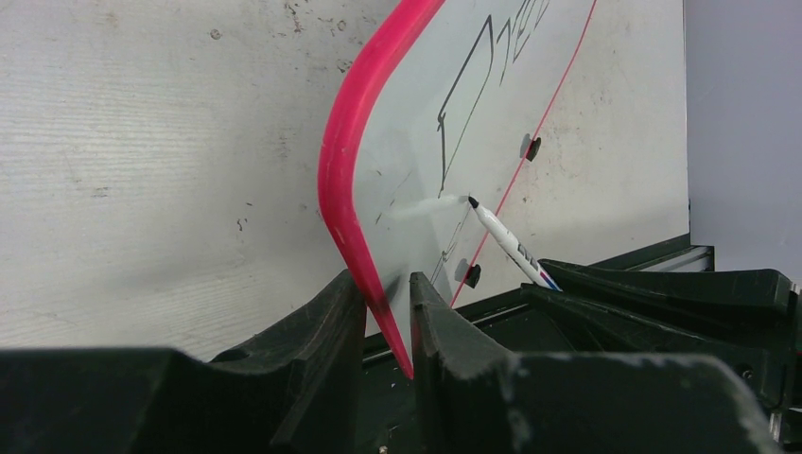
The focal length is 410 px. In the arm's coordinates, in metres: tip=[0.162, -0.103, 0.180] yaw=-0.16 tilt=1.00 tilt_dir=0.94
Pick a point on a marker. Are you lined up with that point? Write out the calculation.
Marker: pixel (530, 270)
Spot straight below the gripper: (251, 247)
Gap right in the picture ≈ 0.126 m
Gap up in the picture ≈ -0.009 m
Picture right, in the arm's axes = (cos(yaw), sin(yaw)) = (cos(-0.16), sin(-0.16)) = (0.987, -0.159)
Picture up, in the arm's axes = (-sin(yaw), cos(yaw)) = (0.159, 0.987)
Move = gap right * picture right + gap up * picture up = 0.126 * (0.987, -0.159) + (-0.009) * (0.159, 0.987) = (0.123, -0.029) m
Target = tip + move = (0.162, -0.103) + (0.123, -0.029) = (0.285, -0.132) m
Distance to move = sqrt(0.123^2 + (-0.029)^2) = 0.126 m
Lined up (within 0.02 m)? 0.126 >= 0.02, so no
